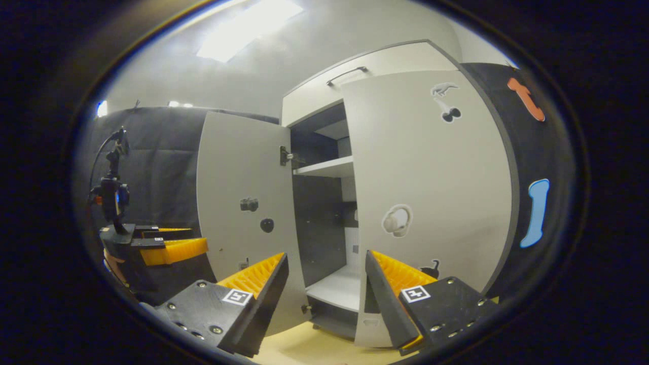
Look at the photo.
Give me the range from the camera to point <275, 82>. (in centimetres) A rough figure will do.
86 cm
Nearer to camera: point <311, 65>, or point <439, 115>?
Point <439, 115>
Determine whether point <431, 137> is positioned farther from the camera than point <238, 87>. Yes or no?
No
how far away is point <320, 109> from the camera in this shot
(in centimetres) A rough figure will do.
37 cm
